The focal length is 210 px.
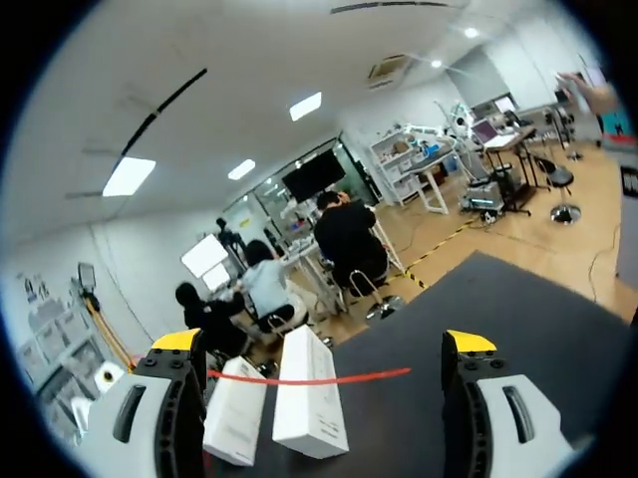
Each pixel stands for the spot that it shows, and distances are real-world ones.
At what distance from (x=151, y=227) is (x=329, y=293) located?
3194 mm

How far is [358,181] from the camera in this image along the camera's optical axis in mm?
5359

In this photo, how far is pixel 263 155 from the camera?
14.741 feet

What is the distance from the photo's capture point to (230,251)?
3153mm

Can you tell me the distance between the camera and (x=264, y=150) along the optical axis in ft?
13.904

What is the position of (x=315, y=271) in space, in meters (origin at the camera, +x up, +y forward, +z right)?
(-0.273, 2.046, -0.086)

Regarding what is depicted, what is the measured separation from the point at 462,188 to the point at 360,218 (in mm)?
2774

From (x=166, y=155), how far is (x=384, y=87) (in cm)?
444.6

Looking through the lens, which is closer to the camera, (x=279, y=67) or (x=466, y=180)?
(x=279, y=67)

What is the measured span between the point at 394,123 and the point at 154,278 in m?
5.524

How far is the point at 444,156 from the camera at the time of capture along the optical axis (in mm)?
2290

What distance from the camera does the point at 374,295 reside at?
161.4 centimetres

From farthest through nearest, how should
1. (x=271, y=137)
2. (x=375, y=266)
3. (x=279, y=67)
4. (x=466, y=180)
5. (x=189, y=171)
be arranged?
(x=271, y=137), (x=466, y=180), (x=189, y=171), (x=279, y=67), (x=375, y=266)

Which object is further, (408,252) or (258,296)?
(408,252)

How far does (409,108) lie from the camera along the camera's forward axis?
12.801 feet

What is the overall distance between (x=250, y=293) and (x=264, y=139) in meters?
3.309

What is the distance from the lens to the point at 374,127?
415.5 centimetres

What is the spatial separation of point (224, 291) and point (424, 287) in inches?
86.14

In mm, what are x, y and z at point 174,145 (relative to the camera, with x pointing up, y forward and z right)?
(1214, 1915, -1857)

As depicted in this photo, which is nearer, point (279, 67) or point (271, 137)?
point (279, 67)

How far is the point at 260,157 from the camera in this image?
4475 millimetres

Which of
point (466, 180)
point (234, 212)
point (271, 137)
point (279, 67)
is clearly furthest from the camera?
point (234, 212)

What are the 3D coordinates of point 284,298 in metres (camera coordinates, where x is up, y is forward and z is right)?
(-0.398, 1.473, -0.288)
